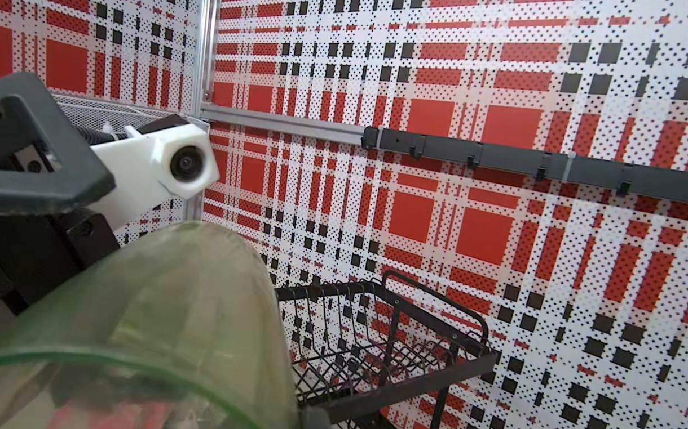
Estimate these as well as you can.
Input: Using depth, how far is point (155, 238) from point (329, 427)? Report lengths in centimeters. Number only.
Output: 7.5
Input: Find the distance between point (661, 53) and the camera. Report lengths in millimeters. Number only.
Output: 499
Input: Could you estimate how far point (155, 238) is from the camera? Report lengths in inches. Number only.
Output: 4.5
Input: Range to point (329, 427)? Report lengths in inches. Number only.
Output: 3.4
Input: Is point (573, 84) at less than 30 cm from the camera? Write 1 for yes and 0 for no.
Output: 0
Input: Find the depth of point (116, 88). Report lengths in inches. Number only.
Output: 27.6
